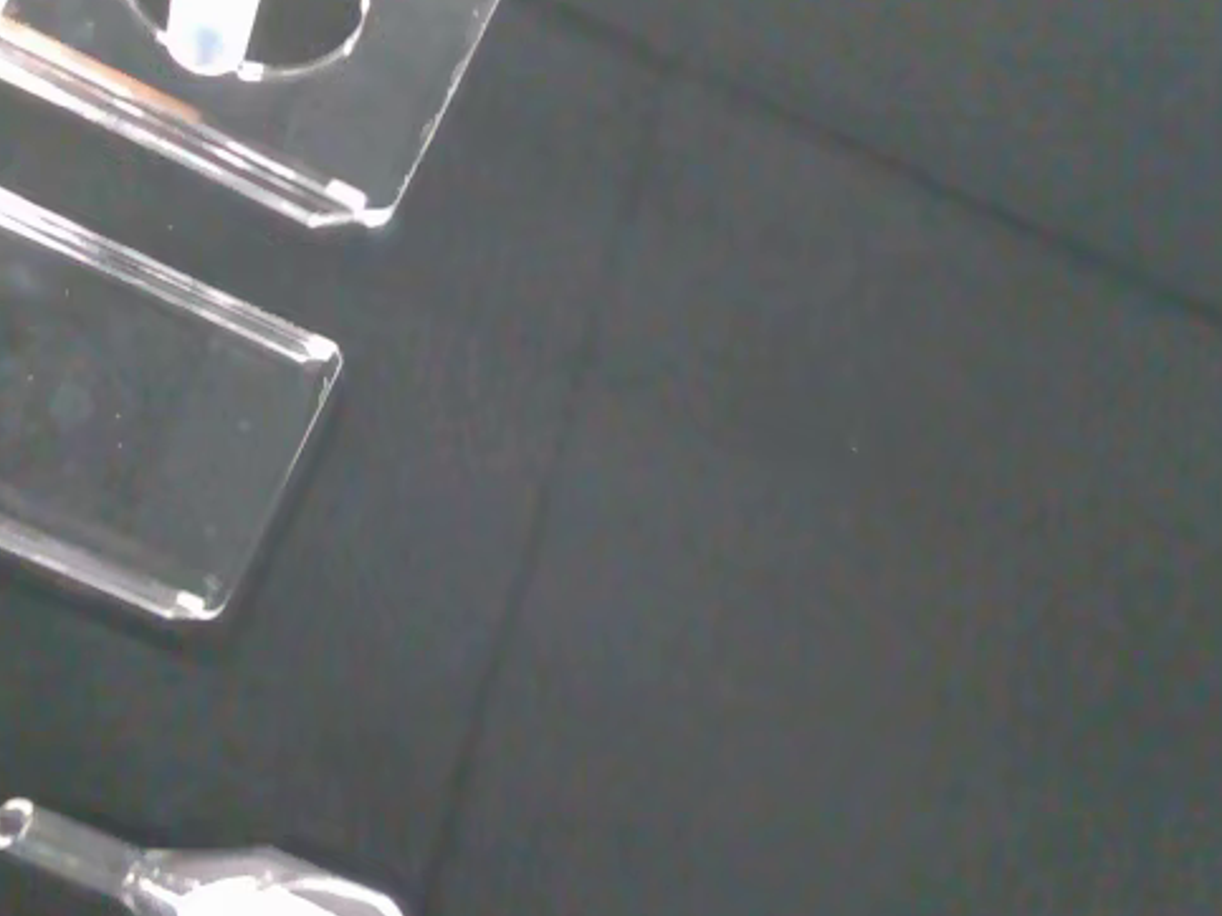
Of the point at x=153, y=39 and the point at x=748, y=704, the point at x=748, y=704 is lower.
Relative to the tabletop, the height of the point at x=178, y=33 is 189 millimetres.
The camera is 405 millimetres above the tabletop.
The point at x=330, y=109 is 187 millimetres above the tabletop.
